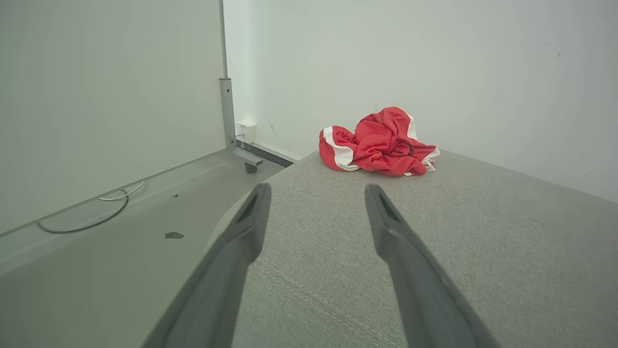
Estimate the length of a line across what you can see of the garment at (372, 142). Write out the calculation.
Physical span ≈ 18.6 cm
Edge pixels: (319, 142), (420, 142)
Apparent span = 420 - 319 = 101 px
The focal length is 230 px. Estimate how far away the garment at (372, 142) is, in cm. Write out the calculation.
Distance = focal length * physical span / apparent span = 230 * 18.6 / 101 = 42.4 cm
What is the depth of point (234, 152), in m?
1.080
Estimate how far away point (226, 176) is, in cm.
101.3
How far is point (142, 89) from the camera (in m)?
0.700
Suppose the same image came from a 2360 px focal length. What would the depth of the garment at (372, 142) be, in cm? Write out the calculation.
Distance = focal length * physical span / apparent span = 2360 * 18.6 / 101 = 434.6 cm
